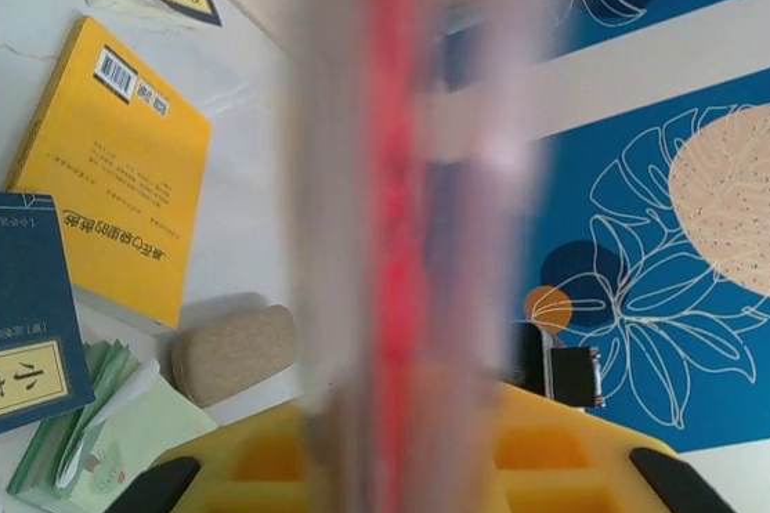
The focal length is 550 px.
[request] Does the yellow book at [116, 143] have a width larger than 3 inches? Answer yes or no.
[reply] Yes
[request] For this image, determine the depth of the yellow book at [116, 143]. In inches, please. Tell me briefly.
[reply] It's about 15.8 inches away.
[request] What's the as-the-crow-flies distance from the green notebook at [89, 451] to the blue book at [24, 367], in inches? Tell me briefly.
[reply] Just about 2.4 inches.
